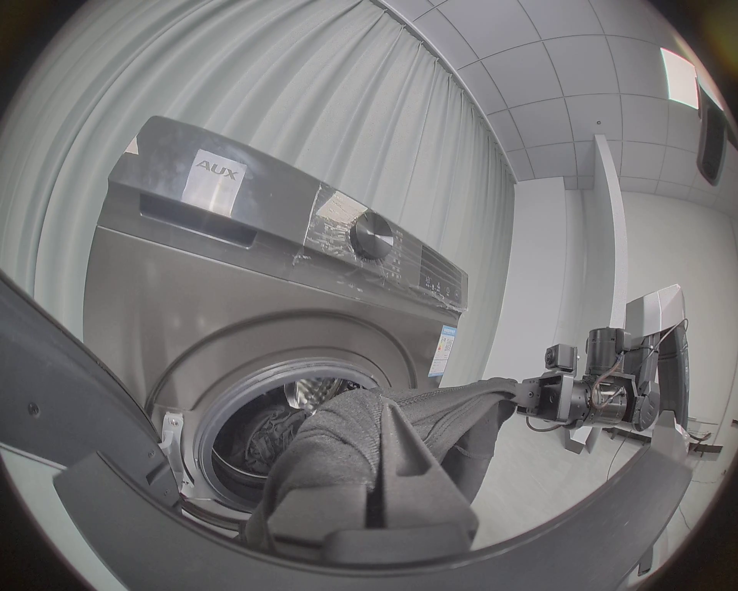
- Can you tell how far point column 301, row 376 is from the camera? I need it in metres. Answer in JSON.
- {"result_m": 0.23}
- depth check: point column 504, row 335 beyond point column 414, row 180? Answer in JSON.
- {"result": true}
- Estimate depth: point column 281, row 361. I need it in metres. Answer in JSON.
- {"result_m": 0.22}
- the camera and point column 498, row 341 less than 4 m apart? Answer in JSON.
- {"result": true}
